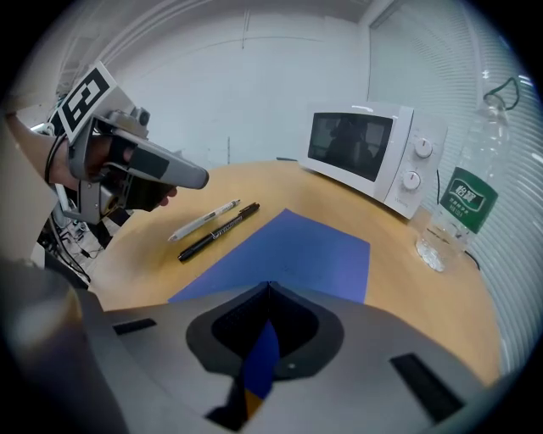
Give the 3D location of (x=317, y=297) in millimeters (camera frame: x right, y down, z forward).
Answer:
(30, 50, 72)

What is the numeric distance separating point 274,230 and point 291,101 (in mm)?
1655

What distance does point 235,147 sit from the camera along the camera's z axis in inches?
59.32

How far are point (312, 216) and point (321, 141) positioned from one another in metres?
0.317

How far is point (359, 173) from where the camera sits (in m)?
0.302

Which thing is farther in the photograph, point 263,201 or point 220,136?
point 220,136

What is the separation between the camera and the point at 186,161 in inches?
4.15

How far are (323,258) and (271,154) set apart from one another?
1623 millimetres

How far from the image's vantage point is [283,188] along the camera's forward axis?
32.1 cm

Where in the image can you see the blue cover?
(297,250)

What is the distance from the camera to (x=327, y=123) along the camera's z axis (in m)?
0.333

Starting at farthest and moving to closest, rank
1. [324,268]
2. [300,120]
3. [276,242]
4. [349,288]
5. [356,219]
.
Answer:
[300,120], [356,219], [276,242], [324,268], [349,288]

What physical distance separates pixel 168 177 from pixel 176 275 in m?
0.101

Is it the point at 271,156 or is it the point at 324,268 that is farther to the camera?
the point at 271,156

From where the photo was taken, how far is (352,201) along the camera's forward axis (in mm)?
291

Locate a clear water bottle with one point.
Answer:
[462,203]

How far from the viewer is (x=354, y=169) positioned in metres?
0.311

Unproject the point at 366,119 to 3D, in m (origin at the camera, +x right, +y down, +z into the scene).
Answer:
(0.244, -0.256, 0.230)

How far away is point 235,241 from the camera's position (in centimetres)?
16.3
